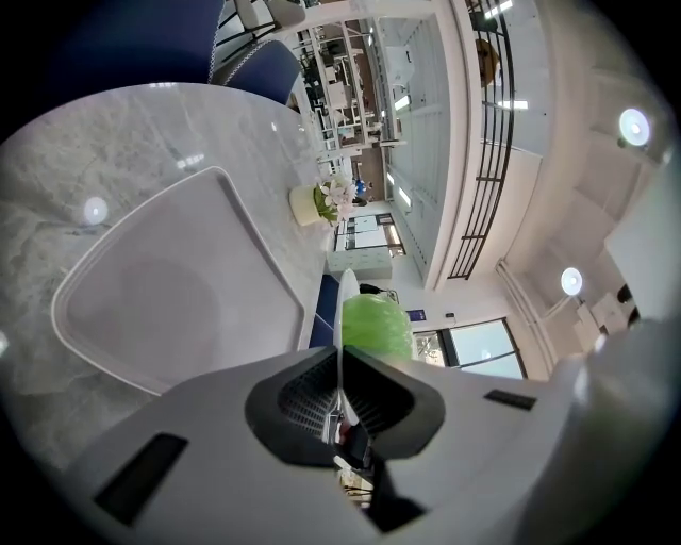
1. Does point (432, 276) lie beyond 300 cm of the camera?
Yes.
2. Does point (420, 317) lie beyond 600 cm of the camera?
No.
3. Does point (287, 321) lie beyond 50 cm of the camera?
No.
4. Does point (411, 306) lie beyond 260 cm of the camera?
Yes.
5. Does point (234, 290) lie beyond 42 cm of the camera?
No.
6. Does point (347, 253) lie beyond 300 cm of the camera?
Yes.
